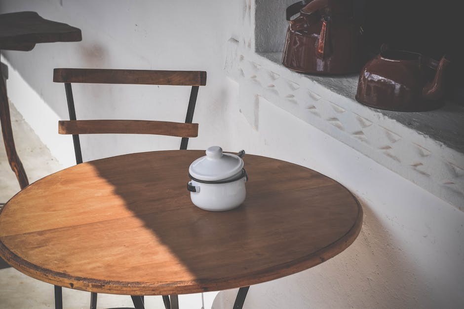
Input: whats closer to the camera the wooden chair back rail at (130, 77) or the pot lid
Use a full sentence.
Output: Comparing how far the wooden chair back rail at (130, 77) and the pot lid are from the camera, the nearer is the pot lid.
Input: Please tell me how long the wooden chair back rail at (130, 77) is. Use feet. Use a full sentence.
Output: In the real world, the longest dimension of the wooden chair back rail at (130, 77) is about 1.4 ft.
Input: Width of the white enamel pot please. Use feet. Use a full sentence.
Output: The physical width of the white enamel pot comes out to 0.4 ft.
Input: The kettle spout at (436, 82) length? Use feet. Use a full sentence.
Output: In the real world, the longest dimension of the kettle spout at (436, 82) is about 0.3 ft.
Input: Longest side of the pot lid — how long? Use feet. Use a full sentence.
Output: The maximum extent of the pot lid is roughly 0.4 ft.
